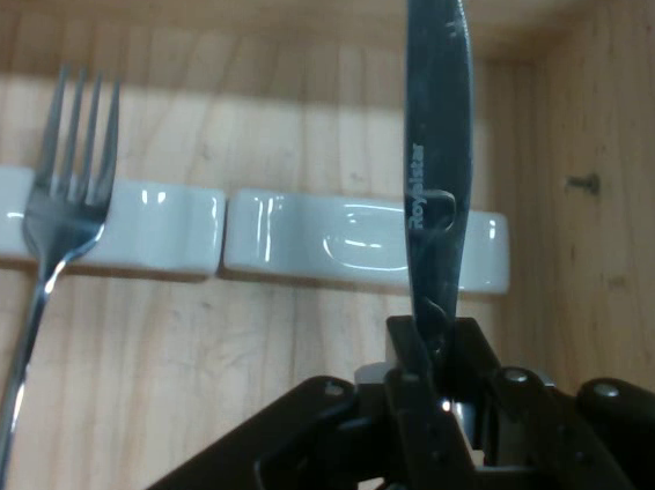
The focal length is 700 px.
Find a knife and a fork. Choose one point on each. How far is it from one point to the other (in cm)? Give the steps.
Knife: at (439, 160), depth ≈ 16.9 cm
Fork: at (63, 213), depth ≈ 25.7 cm
Gap in the image plane ≈ 12.3 cm
Depth gap = 25.7 - 16.9 = 8.8 cm
Distance = sqrt(gap in the image plane^2 + depth gap^2) = sqrt(12.3^2 + 8.8^2) = 15.1 cm
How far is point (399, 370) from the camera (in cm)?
13.9
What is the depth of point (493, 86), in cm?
31.4
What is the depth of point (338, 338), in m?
0.278
